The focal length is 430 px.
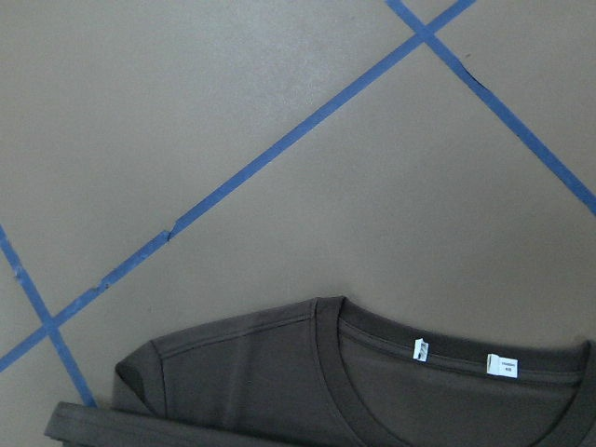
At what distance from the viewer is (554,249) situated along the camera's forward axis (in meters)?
0.31

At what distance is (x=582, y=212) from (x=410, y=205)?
0.12m

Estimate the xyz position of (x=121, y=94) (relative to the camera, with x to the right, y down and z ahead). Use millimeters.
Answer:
(-162, -117, 394)

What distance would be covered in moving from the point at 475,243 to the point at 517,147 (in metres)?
0.08

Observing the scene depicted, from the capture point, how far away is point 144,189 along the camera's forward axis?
370 millimetres

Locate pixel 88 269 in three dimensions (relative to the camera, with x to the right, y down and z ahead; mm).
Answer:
(-178, 40, 365)

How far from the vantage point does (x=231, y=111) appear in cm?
37.1

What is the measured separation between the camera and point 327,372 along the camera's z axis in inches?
12.42

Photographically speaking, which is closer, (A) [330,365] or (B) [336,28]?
(A) [330,365]

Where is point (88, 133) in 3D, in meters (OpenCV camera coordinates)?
(-0.191, -0.081, 0.391)

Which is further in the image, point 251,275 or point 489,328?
point 251,275

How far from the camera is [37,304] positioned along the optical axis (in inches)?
14.46

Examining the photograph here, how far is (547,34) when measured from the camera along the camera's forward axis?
335 mm

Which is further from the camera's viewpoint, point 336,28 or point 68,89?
point 68,89

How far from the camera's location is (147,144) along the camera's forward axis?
379mm

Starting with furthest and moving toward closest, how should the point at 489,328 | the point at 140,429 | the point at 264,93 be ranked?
the point at 264,93 > the point at 140,429 > the point at 489,328

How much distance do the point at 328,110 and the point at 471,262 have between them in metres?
0.16

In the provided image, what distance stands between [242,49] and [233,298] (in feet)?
0.71

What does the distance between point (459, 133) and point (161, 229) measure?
0.25 meters

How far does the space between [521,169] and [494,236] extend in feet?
0.18

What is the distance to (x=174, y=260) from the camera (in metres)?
0.35

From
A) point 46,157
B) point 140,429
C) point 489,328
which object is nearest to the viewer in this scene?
point 489,328

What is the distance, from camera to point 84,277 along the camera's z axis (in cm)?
36.5
